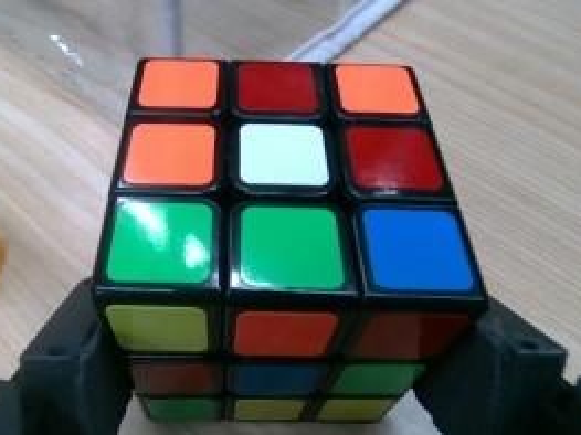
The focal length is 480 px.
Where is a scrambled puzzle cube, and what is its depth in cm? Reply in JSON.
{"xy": [290, 285], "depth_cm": 6.1}
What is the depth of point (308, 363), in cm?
7.5
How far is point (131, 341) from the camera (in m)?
0.07
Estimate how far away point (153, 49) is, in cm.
19.3
